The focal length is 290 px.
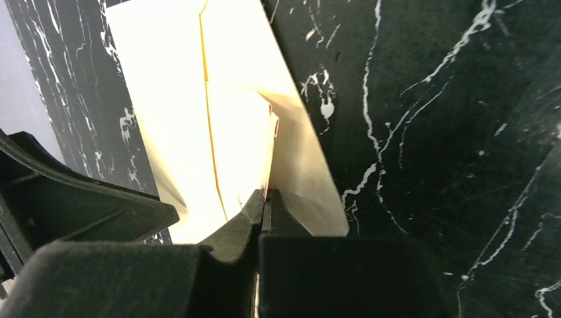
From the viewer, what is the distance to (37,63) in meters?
0.346

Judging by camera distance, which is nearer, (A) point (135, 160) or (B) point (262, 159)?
(B) point (262, 159)

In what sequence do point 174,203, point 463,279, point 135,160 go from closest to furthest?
point 463,279
point 174,203
point 135,160

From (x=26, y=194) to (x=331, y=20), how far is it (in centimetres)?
18.2

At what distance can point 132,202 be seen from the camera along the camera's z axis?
18.7 cm

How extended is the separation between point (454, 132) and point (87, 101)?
317mm

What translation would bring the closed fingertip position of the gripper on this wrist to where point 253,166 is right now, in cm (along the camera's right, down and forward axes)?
(-0.7, -1.5, 0.2)

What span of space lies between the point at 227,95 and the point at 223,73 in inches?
0.42

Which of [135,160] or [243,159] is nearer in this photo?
[243,159]

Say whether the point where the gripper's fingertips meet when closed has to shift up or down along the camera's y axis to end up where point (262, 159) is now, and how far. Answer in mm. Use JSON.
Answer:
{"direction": "up", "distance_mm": 19}

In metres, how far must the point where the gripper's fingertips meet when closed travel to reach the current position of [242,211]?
0.042

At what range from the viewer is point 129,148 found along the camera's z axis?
0.257m

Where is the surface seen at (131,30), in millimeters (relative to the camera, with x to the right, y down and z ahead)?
(-93, -82, 177)

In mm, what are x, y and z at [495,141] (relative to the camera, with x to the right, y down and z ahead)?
(62, -6, 83)

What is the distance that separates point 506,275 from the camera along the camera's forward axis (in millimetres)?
94

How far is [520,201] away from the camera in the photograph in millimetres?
84

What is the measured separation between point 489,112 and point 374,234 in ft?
0.210

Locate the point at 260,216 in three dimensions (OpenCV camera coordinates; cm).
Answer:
(-0.7, 1.9, 10.3)

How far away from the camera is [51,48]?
0.956ft

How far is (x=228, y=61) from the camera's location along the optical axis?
0.135 m

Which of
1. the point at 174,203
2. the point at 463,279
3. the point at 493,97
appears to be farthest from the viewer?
the point at 174,203

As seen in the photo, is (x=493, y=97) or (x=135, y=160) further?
(x=135, y=160)

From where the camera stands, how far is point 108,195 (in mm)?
181

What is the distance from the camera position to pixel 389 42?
0.297 ft

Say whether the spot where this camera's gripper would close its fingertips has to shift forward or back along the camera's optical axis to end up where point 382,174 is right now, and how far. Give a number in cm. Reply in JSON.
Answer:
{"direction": "back", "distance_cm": 4.0}

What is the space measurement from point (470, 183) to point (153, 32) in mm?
172

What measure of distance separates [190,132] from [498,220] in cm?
15.5
